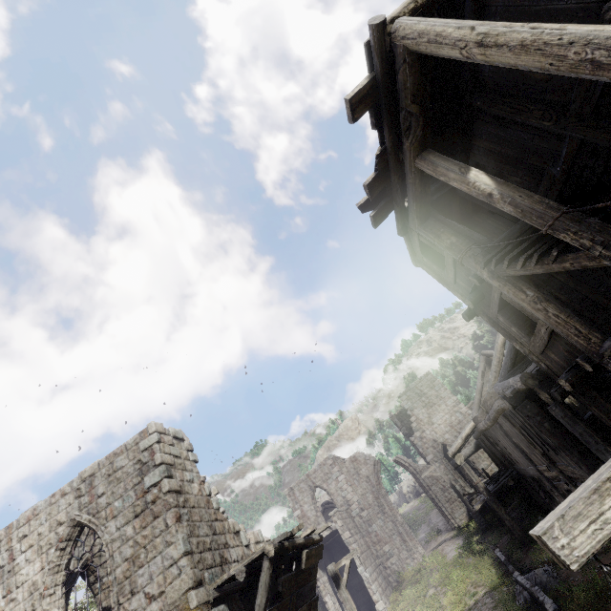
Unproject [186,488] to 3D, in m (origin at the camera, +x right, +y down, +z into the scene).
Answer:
(-3.83, 5.89, 9.84)

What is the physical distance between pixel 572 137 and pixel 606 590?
41.8 ft

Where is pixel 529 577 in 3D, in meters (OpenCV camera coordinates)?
(8.81, 10.69, 12.02)

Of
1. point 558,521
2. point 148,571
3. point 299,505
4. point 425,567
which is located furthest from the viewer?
point 299,505

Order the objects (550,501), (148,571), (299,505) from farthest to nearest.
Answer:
(299,505) → (550,501) → (148,571)

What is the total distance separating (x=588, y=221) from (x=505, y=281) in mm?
2465

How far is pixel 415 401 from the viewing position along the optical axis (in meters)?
30.7

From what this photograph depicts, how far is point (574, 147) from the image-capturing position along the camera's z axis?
5.96 m

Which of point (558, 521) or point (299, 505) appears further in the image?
point (299, 505)

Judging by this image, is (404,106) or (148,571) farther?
(148,571)

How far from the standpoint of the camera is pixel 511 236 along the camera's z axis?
23.9 ft

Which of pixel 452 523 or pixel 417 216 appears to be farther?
pixel 452 523

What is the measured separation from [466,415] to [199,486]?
26.3 meters

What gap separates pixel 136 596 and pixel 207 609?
74.6 inches

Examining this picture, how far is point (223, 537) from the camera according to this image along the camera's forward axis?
32.7 ft

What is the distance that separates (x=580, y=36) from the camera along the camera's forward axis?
3.20 m

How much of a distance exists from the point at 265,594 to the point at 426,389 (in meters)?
26.9

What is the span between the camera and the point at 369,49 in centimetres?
547

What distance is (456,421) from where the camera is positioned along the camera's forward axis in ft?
93.9

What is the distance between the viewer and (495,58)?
3.96 meters

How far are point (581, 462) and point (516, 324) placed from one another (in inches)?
181

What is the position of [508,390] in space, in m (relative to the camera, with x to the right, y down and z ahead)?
(6.08, 2.56, 9.15)

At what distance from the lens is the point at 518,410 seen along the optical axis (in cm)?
977
